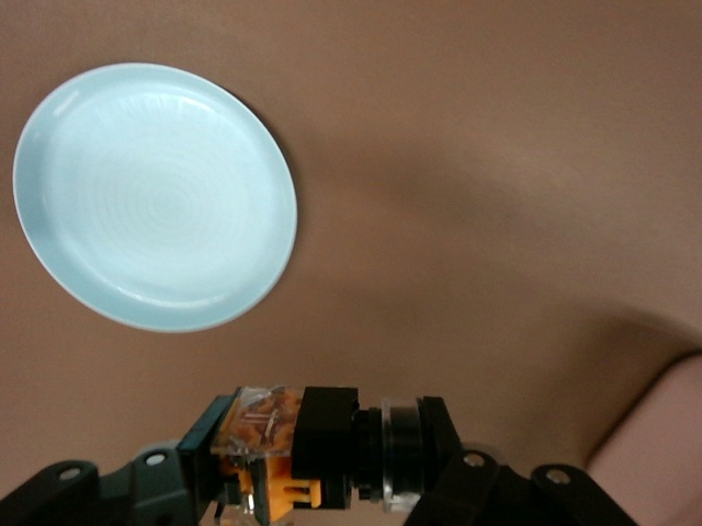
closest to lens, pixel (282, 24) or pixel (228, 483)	Pixel (228, 483)
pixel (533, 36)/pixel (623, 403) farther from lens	Pixel (623, 403)
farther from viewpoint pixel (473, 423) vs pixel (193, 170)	Pixel (473, 423)
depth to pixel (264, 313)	14 inches
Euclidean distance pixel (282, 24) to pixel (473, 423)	15 inches
